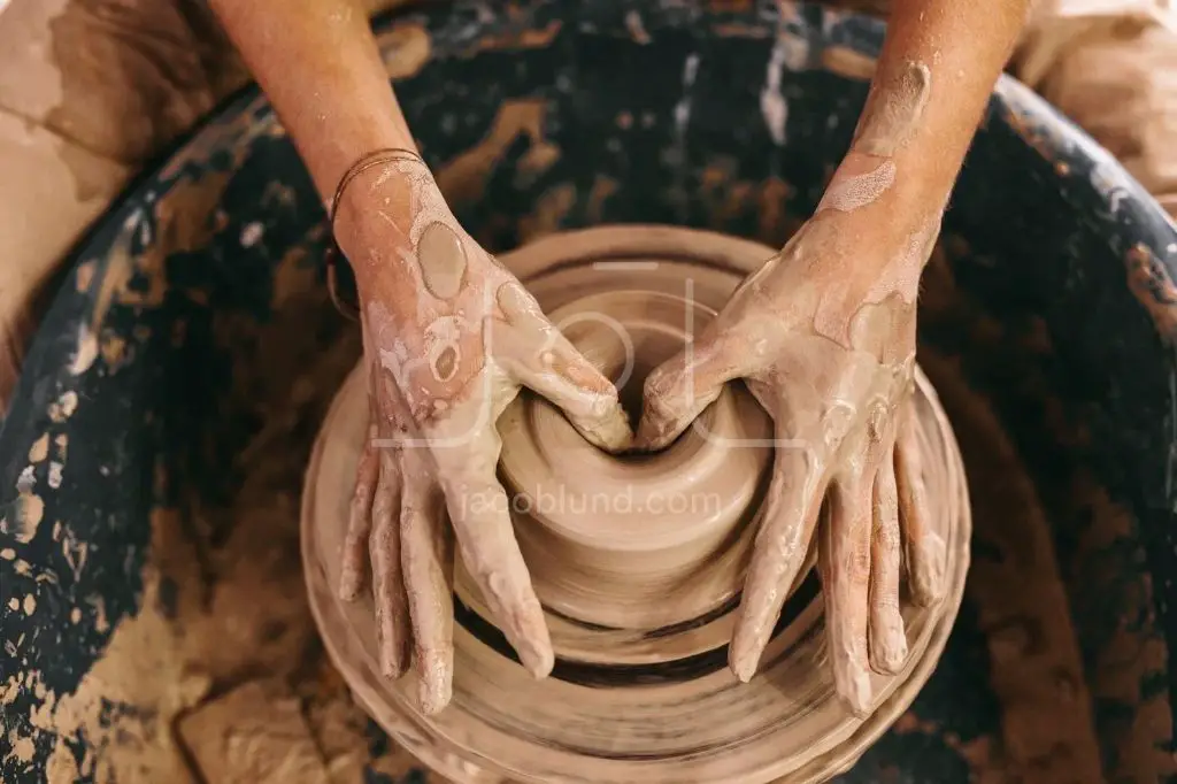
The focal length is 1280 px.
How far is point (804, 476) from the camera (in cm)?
40.0
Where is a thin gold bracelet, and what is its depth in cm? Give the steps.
Position in the image: (335, 213)
Opposite edges: (332, 302), (377, 150)
Apparent size = sqrt((377 - 332)^2 + (302 - 150)^2) = 159 px
True size ≈ 5.5 cm
Distance from the camera = focal length * true size / apparent size = 1280 * 5.5 / 159 = 44.3 cm
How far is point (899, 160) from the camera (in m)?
0.43
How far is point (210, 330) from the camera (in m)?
0.56
